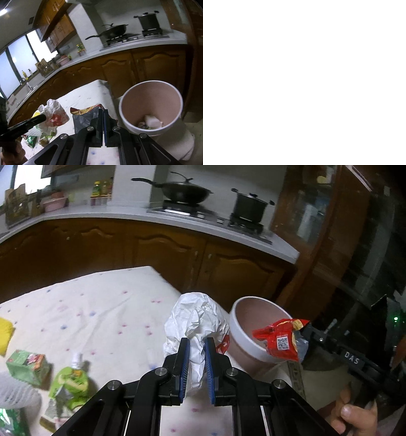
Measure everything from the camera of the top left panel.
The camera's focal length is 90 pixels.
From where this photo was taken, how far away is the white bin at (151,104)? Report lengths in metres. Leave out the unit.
0.327
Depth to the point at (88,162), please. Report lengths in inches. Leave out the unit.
5.9
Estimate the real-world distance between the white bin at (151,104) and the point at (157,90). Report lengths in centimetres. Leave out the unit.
8.3
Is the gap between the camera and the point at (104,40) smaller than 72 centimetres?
Nope
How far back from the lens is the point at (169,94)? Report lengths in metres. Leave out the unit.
0.239
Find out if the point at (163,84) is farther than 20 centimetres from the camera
Yep
